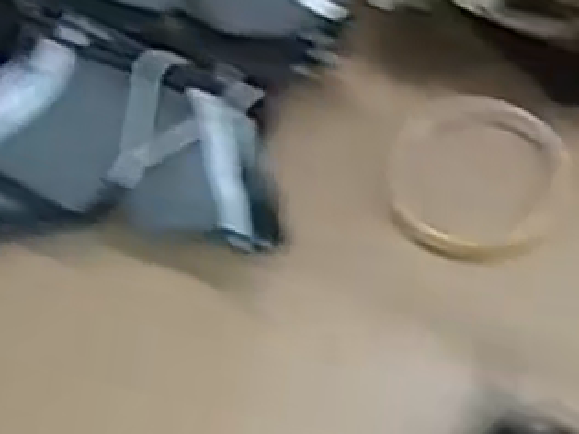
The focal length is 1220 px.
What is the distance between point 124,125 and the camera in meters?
0.558

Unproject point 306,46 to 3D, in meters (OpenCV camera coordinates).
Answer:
(0.009, -0.082, 0.603)

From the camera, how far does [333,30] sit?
1.960 feet

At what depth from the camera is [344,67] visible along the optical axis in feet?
2.052

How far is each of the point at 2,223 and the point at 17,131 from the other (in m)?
0.046

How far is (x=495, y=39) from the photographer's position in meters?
0.643

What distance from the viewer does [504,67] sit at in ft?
2.074

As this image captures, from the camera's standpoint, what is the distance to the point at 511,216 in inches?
22.15

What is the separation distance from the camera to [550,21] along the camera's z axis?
0.556 meters

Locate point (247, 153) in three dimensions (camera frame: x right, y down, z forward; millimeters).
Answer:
(-17, -27, 546)

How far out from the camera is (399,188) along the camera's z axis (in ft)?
1.838

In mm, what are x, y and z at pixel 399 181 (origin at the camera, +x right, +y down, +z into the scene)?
(51, -17, 563)

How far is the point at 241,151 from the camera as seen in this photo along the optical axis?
1.787ft

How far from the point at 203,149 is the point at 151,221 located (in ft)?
0.138
